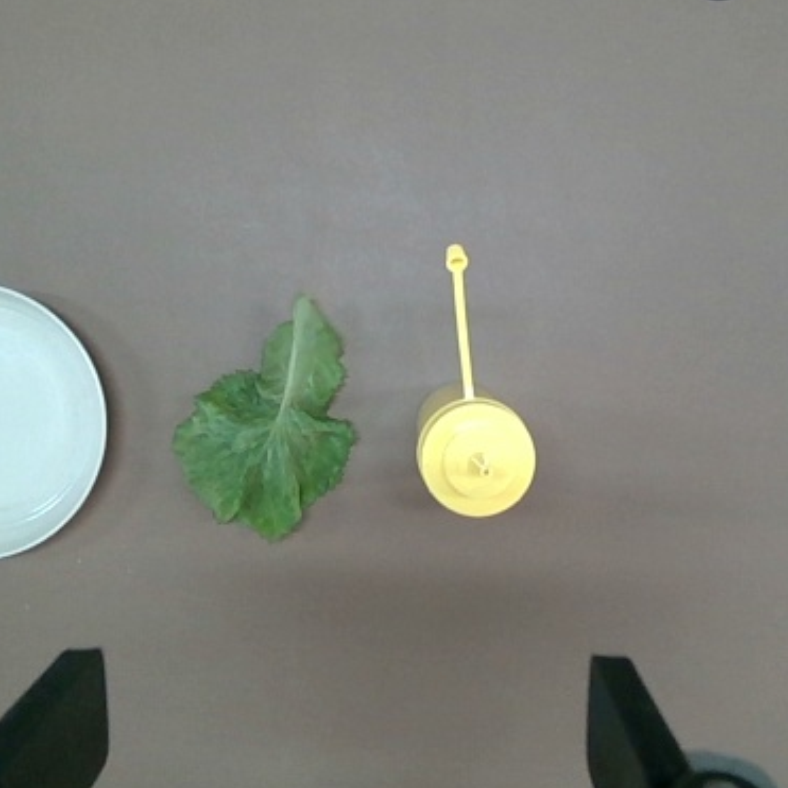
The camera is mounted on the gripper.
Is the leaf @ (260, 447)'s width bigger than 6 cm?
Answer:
yep
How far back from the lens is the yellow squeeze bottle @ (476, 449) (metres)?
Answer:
Looks like 0.425 m.
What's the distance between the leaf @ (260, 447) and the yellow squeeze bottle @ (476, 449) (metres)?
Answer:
Somewhere around 0.212 m.
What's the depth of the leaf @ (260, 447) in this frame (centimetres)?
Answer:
It's 58.3 cm away.
